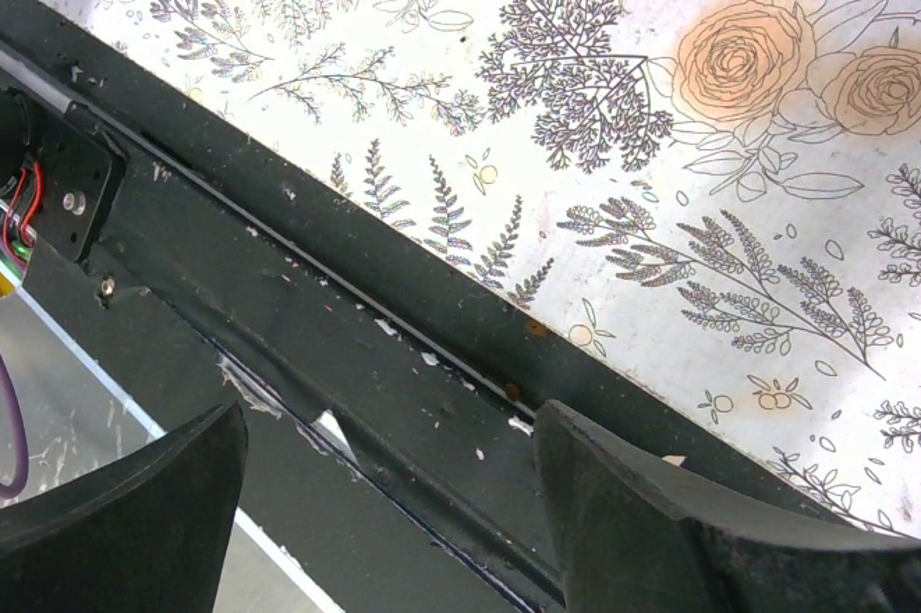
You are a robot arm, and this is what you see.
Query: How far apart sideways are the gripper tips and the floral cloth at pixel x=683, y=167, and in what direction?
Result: right: 10.1 centimetres
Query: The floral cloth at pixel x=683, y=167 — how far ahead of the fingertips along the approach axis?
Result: 9.5 centimetres
